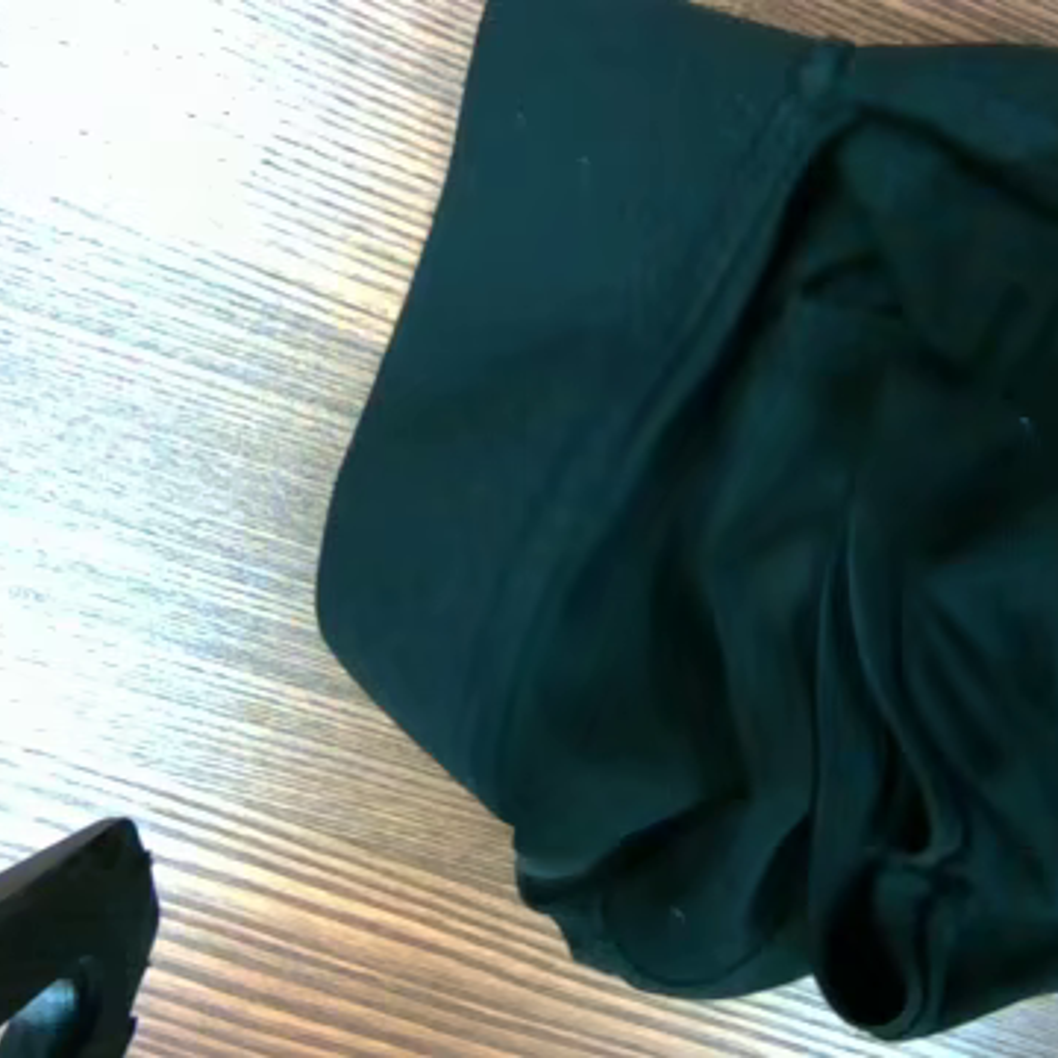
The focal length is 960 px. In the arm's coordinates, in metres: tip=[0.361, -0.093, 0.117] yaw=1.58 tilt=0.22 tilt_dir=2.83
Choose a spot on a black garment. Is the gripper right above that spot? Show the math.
Black garment: at (886, 556)
Going straight down, the gripper lands at: (579, 541)
Gap right in the picture: about 0.072 m
Gap up in the picture: about -0.005 m
Picture right, in the arm's axes = (cos(yaw), sin(yaw)) = (cos(1.58), sin(1.58)) = (-0.009, 1.000)
Picture up, in the arm's axes = (-sin(yaw), cos(yaw)) = (-1.000, -0.009)
Move = gap right * picture right + gap up * picture up = 0.072 * (-0.009, 1.000) + (-0.005) * (-1.000, -0.009) = (0.004, 0.072) m
Goal = tip + move = (0.361, -0.093) + (0.004, 0.072) = (0.365, -0.021) m
Distance to move = sqrt(0.004^2 + 0.072^2) = 0.072 m
Lined up (within 0.02 m)? 0.072 >= 0.02, so no
